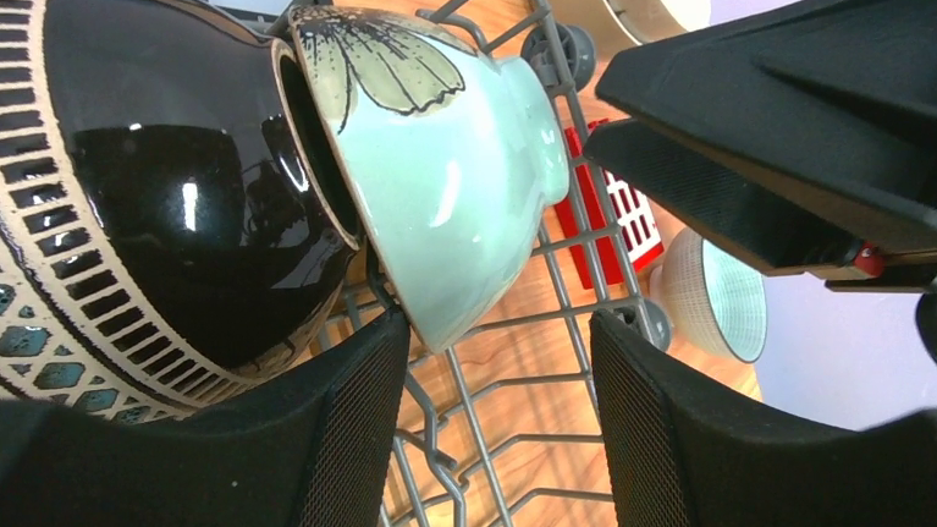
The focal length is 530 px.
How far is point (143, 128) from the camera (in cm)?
8.8
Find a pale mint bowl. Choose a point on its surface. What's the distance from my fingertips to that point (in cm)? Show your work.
Where the fingertips would meet: pixel (497, 319), depth ~ 14.9 cm
Pale mint bowl: pixel (439, 116), depth ~ 12.9 cm
Ahead = object depth - fingertip depth = 12.9 - 14.9 = -2.0 cm
Right of the fingertips ~ -1.4 cm
Down from the fingertips ~ -5.2 cm
Total distance = sqrt(ahead**2 + right**2 + down**2) = sqrt((-2.0)**2 + (-1.4)**2 + (-5.2)**2) = 5.7 cm
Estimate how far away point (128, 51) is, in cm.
9.1
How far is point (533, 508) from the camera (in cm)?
26.9
